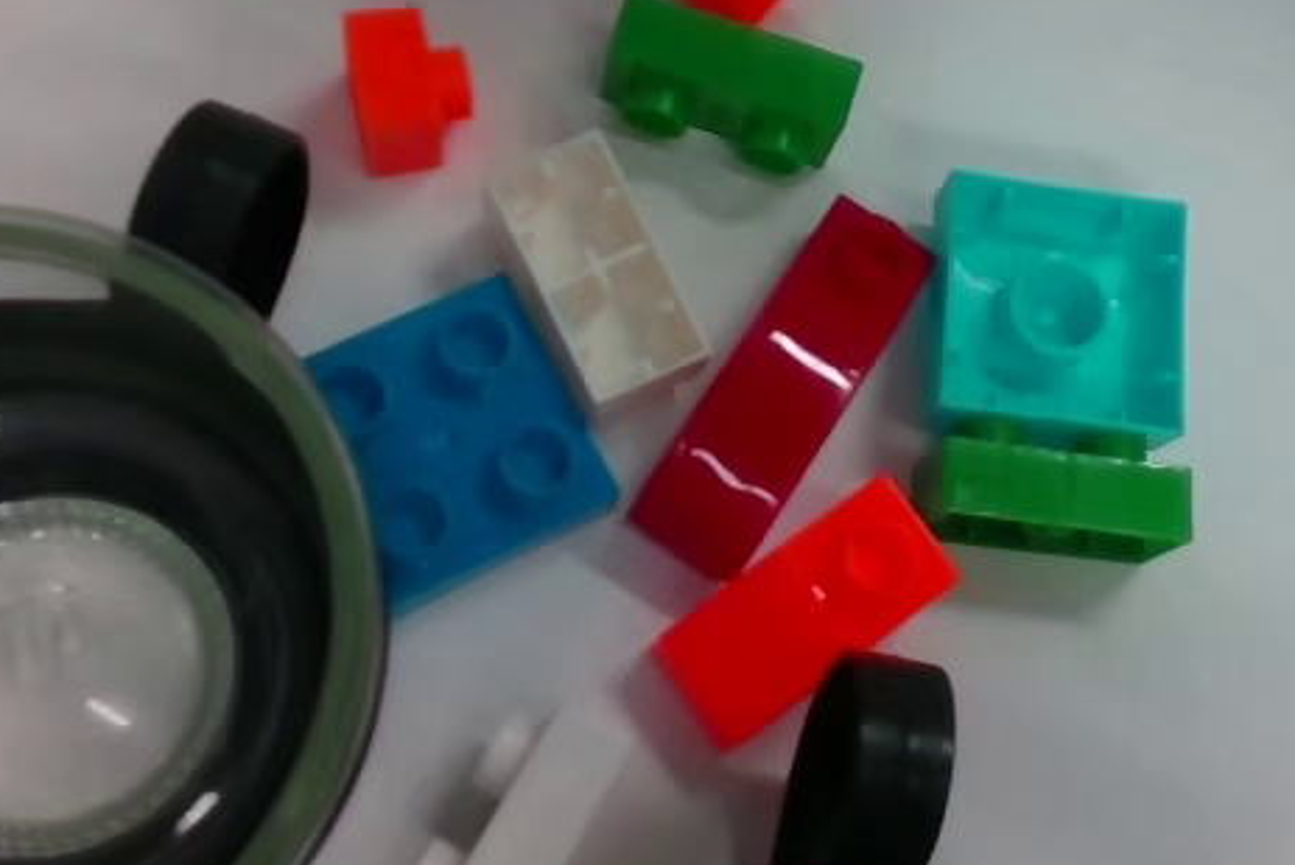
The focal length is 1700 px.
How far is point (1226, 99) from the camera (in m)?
0.24
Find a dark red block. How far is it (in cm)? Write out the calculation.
Pixel: (804, 356)
Opposite edges: (677, 552), (891, 224)
Apparent span = √((891 − 677)² + (552 − 224)²) = 392 px
Actual span ≈ 4.9 cm
Depth = focal length × actual span ÷ apparent span = 1700 × 4.9 ÷ 392 = 21.2 cm
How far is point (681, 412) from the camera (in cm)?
21.1
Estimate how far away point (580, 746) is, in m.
0.18
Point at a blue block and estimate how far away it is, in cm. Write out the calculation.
Pixel: (448, 398)
Opposite edges: (391, 319), (509, 555)
Apparent span = √((509 − 391)² + (555 − 319)²) = 264 px
Actual span ≈ 3.1 cm
Depth = focal length × actual span ÷ apparent span = 1700 × 3.1 ÷ 264 = 20.0 cm
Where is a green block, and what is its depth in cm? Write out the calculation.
Pixel: (686, 68)
Opposite edges: (610, 51), (842, 126)
Apparent span = √((842 − 610)² + (126 − 51)²) = 244 px
Actual span ≈ 3.0 cm
Depth = focal length × actual span ÷ apparent span = 1700 × 3.0 ÷ 244 = 20.9 cm
